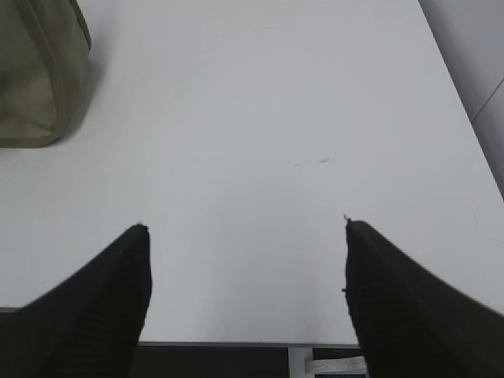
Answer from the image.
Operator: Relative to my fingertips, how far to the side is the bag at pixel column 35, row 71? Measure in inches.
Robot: Measured left/right from the fingertips, the bag at pixel column 35, row 71 sits 8.1 in left.
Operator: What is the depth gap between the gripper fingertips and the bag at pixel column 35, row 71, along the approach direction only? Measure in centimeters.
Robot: The along-axis distance from the fingertips to the bag at pixel column 35, row 71 works out to 30.1 cm.
